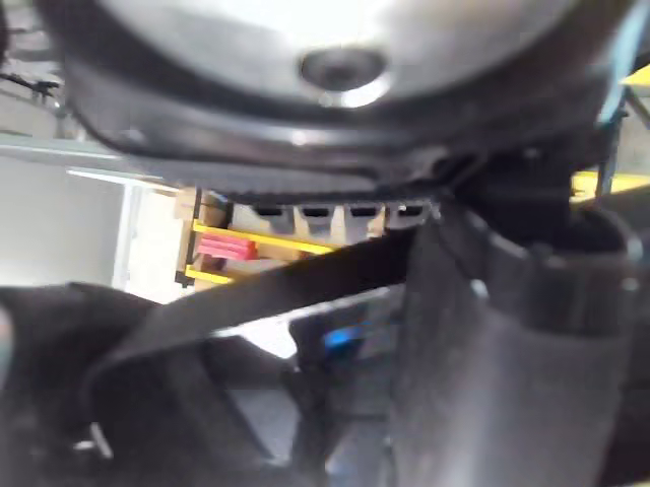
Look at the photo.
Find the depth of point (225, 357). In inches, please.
Around 5.3 inches.
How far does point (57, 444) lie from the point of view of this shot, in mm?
104 millimetres, roughly.
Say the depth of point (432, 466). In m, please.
I'd estimate 0.062 metres.
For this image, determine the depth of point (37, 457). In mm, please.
98 millimetres from the camera.
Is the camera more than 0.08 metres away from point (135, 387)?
yes
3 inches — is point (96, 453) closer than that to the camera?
no
